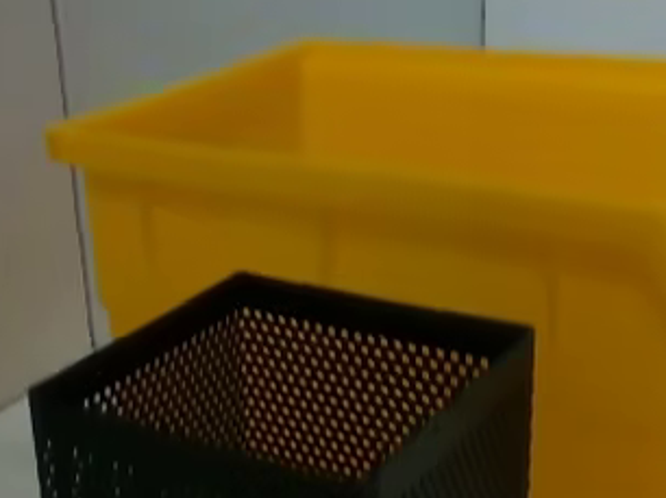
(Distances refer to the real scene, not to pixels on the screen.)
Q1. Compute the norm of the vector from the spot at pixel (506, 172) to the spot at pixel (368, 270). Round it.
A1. Roughly 12 centimeters.

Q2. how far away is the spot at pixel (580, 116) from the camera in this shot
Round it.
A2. It's 44 centimeters away.

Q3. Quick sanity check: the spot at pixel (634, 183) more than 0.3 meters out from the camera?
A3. yes

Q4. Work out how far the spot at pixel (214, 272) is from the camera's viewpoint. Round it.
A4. 38 centimeters from the camera.

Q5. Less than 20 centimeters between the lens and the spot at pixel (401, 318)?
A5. no

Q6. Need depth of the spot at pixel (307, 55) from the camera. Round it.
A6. 49 centimeters from the camera.

